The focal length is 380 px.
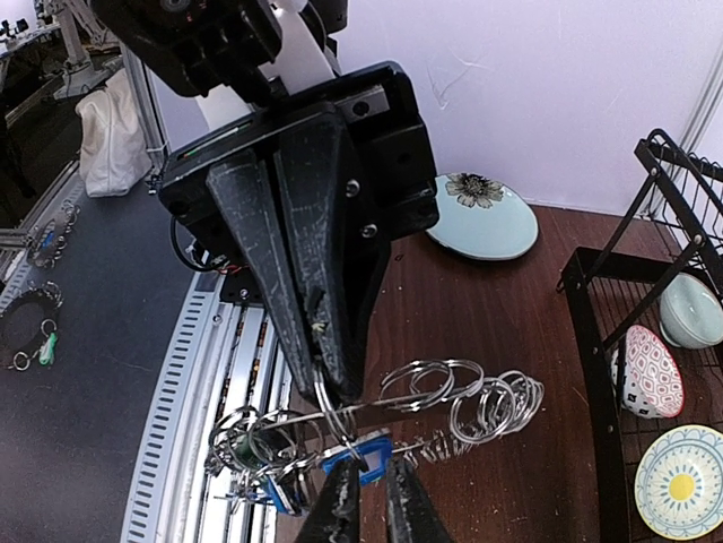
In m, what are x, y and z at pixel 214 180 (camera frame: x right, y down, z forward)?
(-0.048, -0.028, 0.112)

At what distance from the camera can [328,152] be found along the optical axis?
106 mm

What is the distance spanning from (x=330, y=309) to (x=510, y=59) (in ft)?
1.896

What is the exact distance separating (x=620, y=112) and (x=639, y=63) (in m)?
0.099

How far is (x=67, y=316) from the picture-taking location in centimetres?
42.3

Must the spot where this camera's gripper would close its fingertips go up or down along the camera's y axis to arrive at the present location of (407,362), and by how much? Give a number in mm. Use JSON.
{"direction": "down", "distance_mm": 52}

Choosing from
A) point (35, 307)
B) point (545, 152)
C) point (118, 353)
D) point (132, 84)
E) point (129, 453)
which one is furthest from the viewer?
point (545, 152)

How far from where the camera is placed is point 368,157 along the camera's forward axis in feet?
0.449

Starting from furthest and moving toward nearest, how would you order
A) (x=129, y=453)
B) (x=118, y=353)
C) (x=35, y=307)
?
(x=35, y=307)
(x=118, y=353)
(x=129, y=453)

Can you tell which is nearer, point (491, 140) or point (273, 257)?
point (273, 257)

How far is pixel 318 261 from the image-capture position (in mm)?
97

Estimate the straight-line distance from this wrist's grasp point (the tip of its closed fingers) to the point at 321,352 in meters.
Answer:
0.036

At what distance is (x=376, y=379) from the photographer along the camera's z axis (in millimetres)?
408

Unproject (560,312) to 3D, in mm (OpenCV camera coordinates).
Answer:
(264, 61, 475)

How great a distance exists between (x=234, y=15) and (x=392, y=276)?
1.440ft

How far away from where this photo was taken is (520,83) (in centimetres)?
53.2

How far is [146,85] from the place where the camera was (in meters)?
0.523

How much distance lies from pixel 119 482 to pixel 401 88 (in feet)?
1.421

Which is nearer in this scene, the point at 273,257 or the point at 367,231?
the point at 273,257

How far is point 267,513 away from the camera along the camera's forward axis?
308 millimetres

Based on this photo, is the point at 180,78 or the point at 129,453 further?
the point at 129,453

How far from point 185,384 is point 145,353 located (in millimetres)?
72

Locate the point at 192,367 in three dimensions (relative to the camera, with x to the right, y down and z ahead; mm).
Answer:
(-200, 113, 400)

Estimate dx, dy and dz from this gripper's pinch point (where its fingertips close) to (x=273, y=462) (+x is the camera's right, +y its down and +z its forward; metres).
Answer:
(-0.030, 0.005, 0.014)

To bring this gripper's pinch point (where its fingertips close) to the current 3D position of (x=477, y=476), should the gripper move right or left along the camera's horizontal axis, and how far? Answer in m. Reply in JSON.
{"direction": "right", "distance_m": 0.110}

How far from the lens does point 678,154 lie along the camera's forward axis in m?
0.261

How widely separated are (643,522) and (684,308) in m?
0.287
